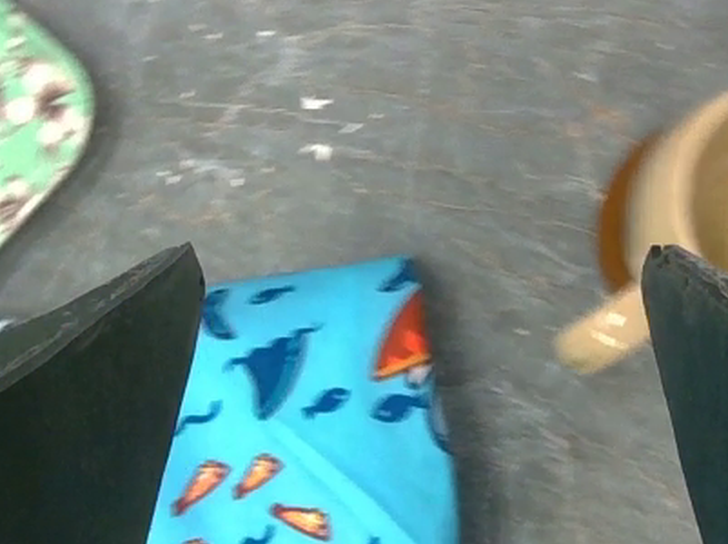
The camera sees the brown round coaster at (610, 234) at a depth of 33.6cm.
